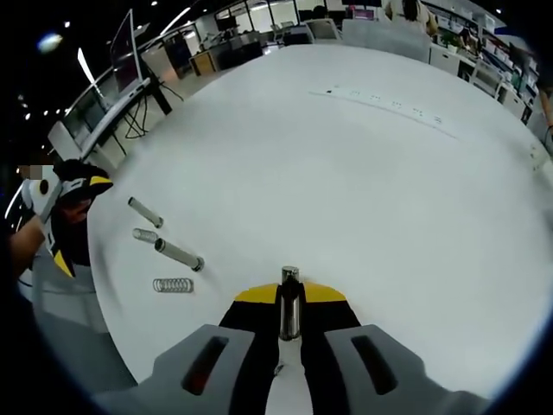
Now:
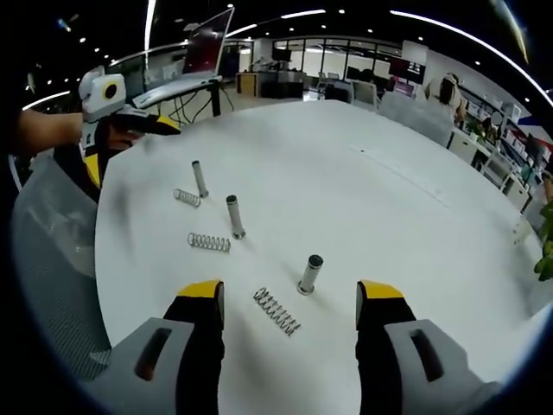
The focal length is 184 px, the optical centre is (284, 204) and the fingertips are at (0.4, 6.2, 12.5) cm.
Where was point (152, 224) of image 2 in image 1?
[127, 276]
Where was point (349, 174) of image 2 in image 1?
[318, 127]
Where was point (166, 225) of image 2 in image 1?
[137, 273]
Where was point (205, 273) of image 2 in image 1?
[179, 320]
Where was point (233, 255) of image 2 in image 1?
[197, 292]
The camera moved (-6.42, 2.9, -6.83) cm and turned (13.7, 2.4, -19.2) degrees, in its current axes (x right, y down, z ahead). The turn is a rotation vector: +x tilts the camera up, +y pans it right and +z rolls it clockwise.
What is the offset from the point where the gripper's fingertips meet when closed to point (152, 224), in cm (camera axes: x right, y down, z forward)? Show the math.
In image 1: (127, 276)
Lens distortion: too large to triangulate
Estimated depth ≈ 21.3 cm
Right of the camera ≈ -18.9 cm
Down from the camera ≈ 2.9 cm
Offset = (right, down, depth) − fingertips = (-18.9, 2.9, 21.3) − (0.4, 6.2, 12.5) = (-19.3, -3.3, 8.8) cm
Between the fingers? no
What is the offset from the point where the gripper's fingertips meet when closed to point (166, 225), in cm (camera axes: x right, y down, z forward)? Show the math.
In image 1: (137, 273)
Lens distortion: too large to triangulate
Estimated depth ≈ 21.5 cm
Right of the camera ≈ -16.3 cm
Down from the camera ≈ 2.9 cm
Offset = (right, down, depth) − fingertips = (-16.3, 2.9, 21.5) − (0.4, 6.2, 12.5) = (-16.7, -3.3, 9.0) cm
Between the fingers? no
